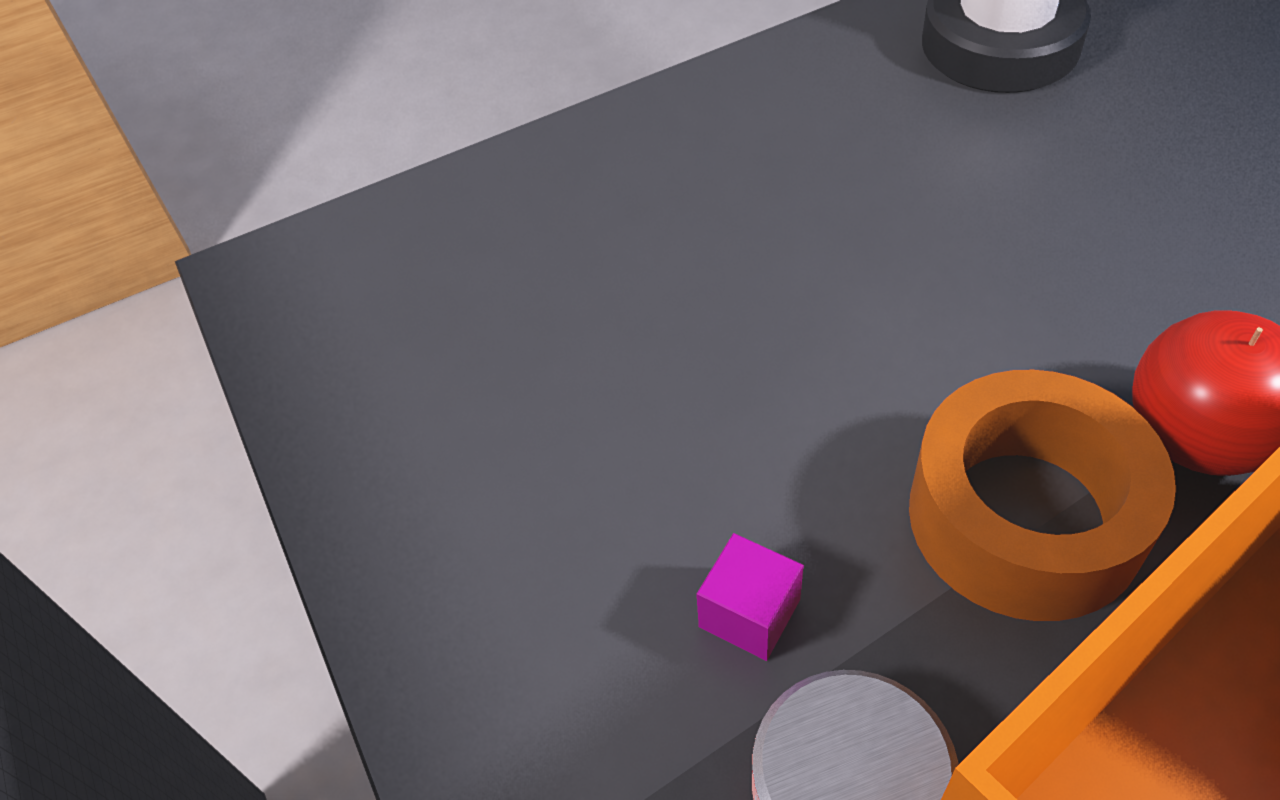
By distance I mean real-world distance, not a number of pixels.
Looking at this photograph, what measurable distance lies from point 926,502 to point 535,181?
1.175 ft

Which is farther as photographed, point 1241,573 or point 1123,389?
point 1123,389

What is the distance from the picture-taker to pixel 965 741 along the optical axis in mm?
490

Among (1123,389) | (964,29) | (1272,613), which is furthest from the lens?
(964,29)

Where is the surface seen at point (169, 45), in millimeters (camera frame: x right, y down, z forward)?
(-969, -730, 2258)

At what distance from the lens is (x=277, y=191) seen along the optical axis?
1.96 m

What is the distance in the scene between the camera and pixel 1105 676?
0.39 m

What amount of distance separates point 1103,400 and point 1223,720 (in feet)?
0.51

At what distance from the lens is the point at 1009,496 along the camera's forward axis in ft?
1.86

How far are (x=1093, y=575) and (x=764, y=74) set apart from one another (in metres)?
0.45

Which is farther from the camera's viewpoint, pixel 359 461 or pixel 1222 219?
pixel 1222 219

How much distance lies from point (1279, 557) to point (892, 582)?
0.18 metres

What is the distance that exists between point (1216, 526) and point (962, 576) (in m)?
0.17

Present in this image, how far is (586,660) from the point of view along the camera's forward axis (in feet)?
1.73

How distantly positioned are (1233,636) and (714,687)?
0.791ft

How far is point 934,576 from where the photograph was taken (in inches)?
21.33

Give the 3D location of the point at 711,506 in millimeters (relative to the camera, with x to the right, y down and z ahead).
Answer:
(38, 56, 575)

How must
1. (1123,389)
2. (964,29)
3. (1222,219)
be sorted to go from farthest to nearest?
(964,29)
(1222,219)
(1123,389)

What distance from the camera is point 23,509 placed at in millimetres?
1580

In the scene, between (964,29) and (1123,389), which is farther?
(964,29)

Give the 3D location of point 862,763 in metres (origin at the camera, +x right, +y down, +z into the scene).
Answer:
(0.092, 0.150, 0.453)

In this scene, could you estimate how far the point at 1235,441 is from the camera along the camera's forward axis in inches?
20.25

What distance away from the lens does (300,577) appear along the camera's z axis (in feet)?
1.86
